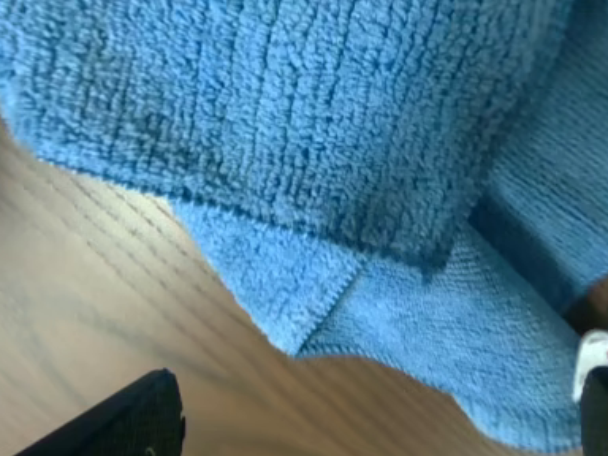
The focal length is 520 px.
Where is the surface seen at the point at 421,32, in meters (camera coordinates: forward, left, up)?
(0.096, -0.023, 0.038)

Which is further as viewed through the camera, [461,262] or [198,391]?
[198,391]

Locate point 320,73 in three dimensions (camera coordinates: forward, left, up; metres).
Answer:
(0.103, -0.004, 0.031)

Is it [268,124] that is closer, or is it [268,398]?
[268,124]

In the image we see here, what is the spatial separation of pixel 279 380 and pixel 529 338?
99 millimetres

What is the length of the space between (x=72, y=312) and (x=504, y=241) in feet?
0.535

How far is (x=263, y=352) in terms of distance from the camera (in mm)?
197

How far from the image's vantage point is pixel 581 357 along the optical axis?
0.481 ft

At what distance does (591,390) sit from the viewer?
86mm

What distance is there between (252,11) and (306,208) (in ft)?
0.138

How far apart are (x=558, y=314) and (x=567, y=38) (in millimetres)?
82

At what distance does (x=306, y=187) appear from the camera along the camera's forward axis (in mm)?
115

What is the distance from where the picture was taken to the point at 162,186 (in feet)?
0.390

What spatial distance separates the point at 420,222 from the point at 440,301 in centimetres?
3.7

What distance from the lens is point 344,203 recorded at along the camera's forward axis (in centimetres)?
11.6

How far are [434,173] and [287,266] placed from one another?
5.5 centimetres

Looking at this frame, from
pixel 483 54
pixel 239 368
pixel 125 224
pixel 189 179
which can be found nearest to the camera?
pixel 483 54

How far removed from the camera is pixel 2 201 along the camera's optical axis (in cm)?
19.1

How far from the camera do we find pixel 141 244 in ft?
0.608

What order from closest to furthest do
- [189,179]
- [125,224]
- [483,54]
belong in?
[483,54] < [189,179] < [125,224]

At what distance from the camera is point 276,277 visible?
0.151m

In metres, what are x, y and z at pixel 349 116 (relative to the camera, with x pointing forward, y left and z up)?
(0.107, -0.010, 0.023)

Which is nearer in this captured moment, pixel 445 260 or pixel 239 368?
pixel 445 260
